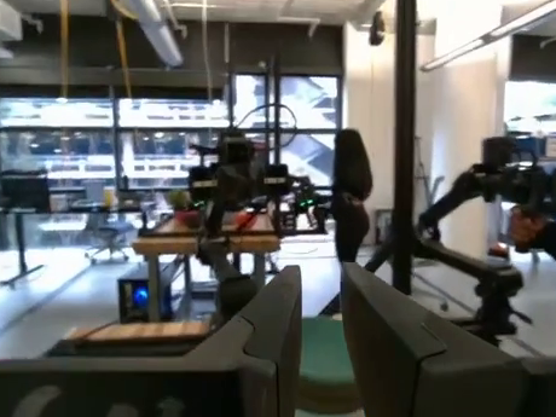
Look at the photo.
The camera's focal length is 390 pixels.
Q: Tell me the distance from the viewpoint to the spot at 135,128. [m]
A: 4.80m.
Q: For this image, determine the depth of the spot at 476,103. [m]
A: 4.64m.
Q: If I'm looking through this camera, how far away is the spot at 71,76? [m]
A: 4.74m.
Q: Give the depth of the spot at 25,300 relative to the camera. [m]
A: 3.61m.
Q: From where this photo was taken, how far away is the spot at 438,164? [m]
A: 4.77m.
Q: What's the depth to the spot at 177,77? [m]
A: 4.86m.
